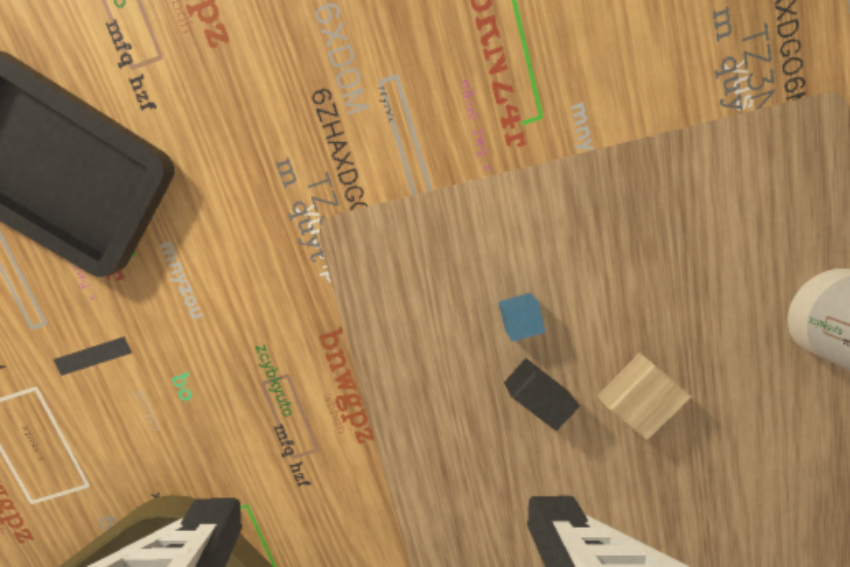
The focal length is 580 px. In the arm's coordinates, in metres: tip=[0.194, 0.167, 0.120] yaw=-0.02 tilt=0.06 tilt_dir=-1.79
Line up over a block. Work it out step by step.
Block: pixel (521, 317)
Spot straight below the gripper: (388, 288)
Gap right in the picture ≈ 0.067 m
Gap up in the picture ≈ -0.012 m
Picture right, in the arm's axes = (cos(yaw), sin(yaw)) = (cos(-0.02), sin(-0.02)) = (1.000, -0.020)
Picture up, in the arm's axes = (-sin(yaw), cos(yaw)) = (0.020, 1.000)
Move = gap right * picture right + gap up * picture up = 0.067 * (1.000, -0.020) + (-0.012) * (0.020, 1.000) = (0.067, -0.013) m
New position = tip + move = (0.194, 0.167) + (0.067, -0.013) = (0.261, 0.154) m
Distance to move = sqrt(0.067^2 + (-0.013)^2) = 0.068 m
Lined up already (within 0.02 m)? 0.068 >= 0.02, so no
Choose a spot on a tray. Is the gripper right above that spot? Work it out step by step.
Tray: pixel (46, 162)
Spot straight below the gripper: (388, 288)
Gap right in the picture ≈ -0.169 m
Gap up in the picture ≈ 0.065 m
Picture right, in the arm's axes = (cos(yaw), sin(yaw)) = (cos(-0.02), sin(-0.02)) = (1.000, -0.020)
Picture up, in the arm's axes = (-sin(yaw), cos(yaw)) = (0.020, 1.000)
Move = gap right * picture right + gap up * picture up = -0.169 * (1.000, -0.020) + 0.065 * (0.020, 1.000) = (-0.168, 0.068) m
New position = tip + move = (0.194, 0.167) + (-0.168, 0.068) = (0.026, 0.235) m
Distance to move = sqrt((-0.168)^2 + 0.068^2) = 0.181 m
Lined up (within 0.02 m)? 0.181 >= 0.02, so no
